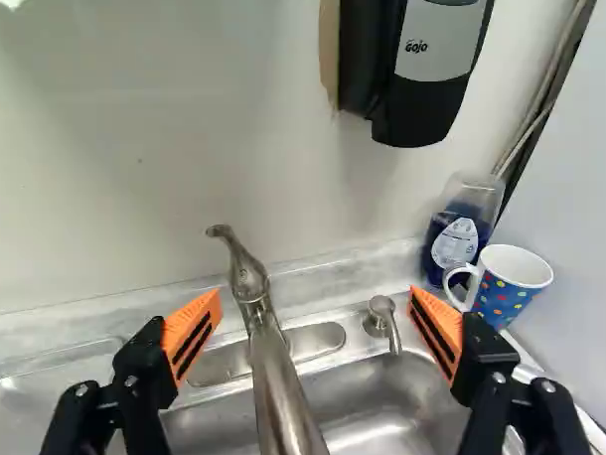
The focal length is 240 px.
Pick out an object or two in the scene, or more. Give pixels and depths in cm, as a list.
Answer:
- faucet (275, 386): 16.5 cm
- dotted cup (505, 297): 31.4 cm

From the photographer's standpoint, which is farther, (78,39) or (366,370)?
(366,370)

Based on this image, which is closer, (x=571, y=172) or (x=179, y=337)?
(x=179, y=337)

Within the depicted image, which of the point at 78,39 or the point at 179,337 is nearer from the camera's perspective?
the point at 179,337

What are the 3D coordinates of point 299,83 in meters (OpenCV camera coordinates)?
(-0.004, -0.166, 0.281)

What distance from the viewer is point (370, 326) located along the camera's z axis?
0.404 meters

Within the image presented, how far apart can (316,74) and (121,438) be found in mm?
547

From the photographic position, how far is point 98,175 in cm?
28.6

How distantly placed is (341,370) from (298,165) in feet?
1.073

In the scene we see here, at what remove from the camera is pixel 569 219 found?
0.944 feet

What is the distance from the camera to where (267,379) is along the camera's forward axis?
0.560 ft

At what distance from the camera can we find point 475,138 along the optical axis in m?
0.359

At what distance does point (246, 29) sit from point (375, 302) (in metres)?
0.397

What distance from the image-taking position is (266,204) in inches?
14.04

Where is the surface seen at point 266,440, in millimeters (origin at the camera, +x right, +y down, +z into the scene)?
(-23, 137, 146)

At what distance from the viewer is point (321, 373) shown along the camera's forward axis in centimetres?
36.4

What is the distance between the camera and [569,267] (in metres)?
0.292

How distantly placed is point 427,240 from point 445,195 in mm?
90
